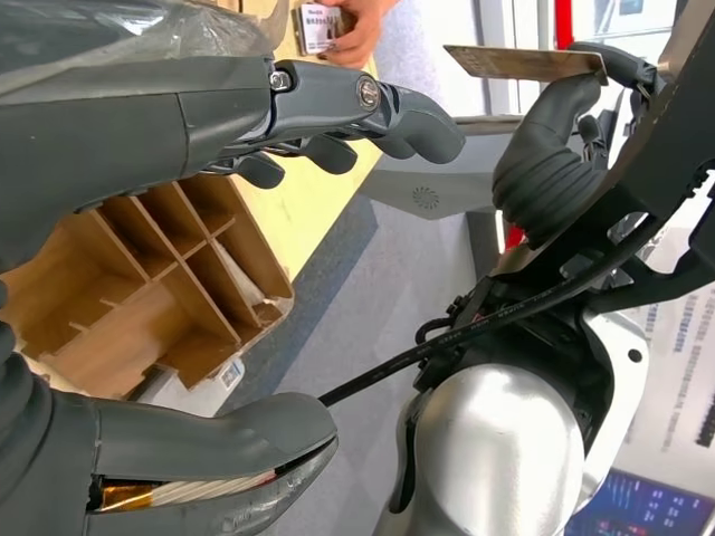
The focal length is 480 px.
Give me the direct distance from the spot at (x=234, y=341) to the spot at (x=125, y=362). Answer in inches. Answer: ~3.4 in
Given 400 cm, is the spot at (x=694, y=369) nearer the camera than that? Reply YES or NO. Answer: YES
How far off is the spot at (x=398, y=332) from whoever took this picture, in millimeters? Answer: Roughly 2312 mm from the viewpoint.
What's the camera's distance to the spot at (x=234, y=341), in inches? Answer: Depth: 14.1 in.
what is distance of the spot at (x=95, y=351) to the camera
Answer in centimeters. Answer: Roughly 33.6 cm from the viewpoint.
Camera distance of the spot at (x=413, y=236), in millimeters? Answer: Maybe 2359 mm.
